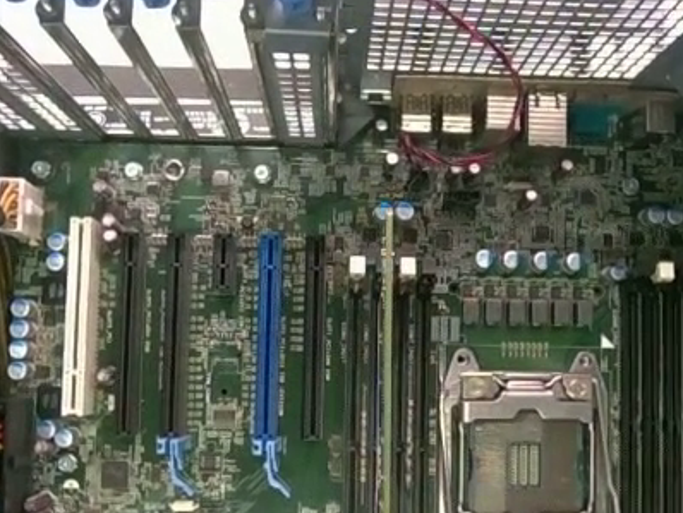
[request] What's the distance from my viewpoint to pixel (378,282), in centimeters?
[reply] 30.4 cm
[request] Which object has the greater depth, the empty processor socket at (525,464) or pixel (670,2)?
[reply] the empty processor socket at (525,464)
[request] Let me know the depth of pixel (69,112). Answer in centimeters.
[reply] 28.4 cm
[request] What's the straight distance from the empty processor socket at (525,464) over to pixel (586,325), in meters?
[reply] 0.068 m
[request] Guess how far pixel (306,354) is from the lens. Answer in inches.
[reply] 11.8 in
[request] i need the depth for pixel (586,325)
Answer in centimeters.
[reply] 30.1 cm
